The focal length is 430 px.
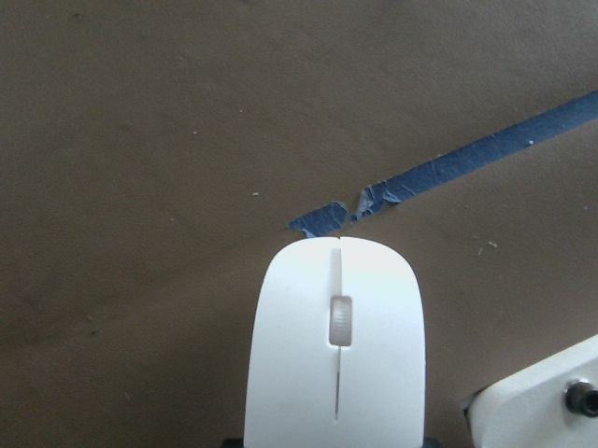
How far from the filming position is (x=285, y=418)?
113 millimetres

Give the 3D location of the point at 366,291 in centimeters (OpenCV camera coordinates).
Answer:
(1.9, 1.8, 12.0)

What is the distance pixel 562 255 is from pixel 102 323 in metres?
0.173

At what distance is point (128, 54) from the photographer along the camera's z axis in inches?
6.53

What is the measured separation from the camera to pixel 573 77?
0.543ft

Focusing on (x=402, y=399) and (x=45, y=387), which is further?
(x=45, y=387)

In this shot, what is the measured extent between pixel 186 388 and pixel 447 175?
125 mm

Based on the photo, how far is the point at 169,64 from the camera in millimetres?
166

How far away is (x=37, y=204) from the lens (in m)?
0.163

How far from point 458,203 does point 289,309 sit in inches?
3.25

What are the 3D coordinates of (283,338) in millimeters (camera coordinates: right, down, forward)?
(-4, 30, 117)

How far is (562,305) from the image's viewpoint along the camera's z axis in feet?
0.528

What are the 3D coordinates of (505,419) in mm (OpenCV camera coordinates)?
(69, 65, 145)

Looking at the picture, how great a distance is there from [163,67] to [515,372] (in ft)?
0.571

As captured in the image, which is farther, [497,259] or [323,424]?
[497,259]

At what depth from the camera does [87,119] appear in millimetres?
165

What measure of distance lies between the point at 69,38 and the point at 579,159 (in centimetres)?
20.0

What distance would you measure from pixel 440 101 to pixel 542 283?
78mm

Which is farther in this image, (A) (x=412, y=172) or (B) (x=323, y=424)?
(A) (x=412, y=172)

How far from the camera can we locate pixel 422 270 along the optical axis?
162 millimetres

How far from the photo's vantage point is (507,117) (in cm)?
16.5
